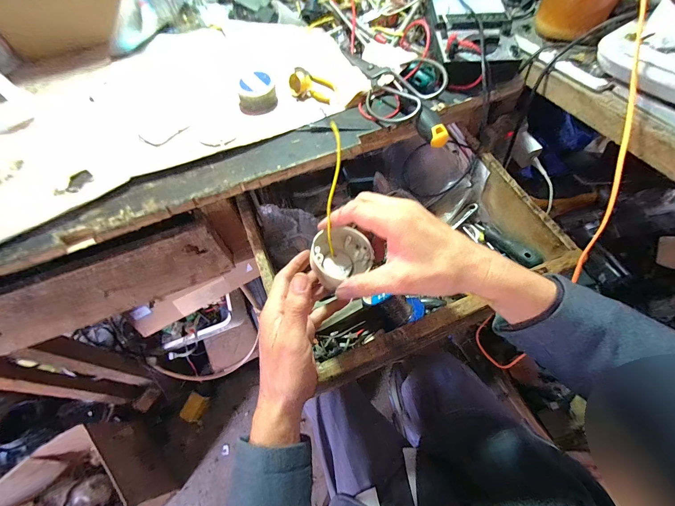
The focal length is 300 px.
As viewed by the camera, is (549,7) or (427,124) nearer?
(427,124)

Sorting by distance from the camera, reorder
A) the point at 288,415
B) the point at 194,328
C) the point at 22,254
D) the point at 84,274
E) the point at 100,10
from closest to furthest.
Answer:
the point at 288,415 → the point at 22,254 → the point at 84,274 → the point at 100,10 → the point at 194,328

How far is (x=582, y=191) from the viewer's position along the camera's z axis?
0.713 m

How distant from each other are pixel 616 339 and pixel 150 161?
20.44 inches

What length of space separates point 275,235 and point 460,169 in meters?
0.315

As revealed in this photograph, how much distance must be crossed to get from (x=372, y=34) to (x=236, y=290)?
2.110 ft

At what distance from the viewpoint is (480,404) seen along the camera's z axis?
51.6cm

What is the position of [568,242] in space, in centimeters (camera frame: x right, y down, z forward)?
(30.2, -1.4, 39.6)

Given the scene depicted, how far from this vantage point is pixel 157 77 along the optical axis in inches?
18.76

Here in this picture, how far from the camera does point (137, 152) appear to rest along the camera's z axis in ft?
1.285

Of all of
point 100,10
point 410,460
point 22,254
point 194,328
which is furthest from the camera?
point 194,328

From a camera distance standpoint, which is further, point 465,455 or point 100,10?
point 100,10

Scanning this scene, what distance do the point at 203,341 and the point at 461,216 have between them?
0.783 metres

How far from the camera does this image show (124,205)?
1.161ft

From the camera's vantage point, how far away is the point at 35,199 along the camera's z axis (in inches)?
14.04

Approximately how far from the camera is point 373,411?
19.67 inches

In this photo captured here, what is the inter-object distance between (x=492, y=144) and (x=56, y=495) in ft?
4.222

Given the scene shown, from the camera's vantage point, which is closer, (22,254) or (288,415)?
(288,415)

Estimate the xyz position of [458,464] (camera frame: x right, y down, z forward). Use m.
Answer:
(0.172, 0.301, 0.431)

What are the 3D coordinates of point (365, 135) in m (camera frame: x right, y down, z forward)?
(0.036, -0.153, 0.395)

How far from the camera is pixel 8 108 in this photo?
1.501 feet

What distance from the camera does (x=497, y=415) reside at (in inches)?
19.56

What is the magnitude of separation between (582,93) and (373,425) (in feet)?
1.862
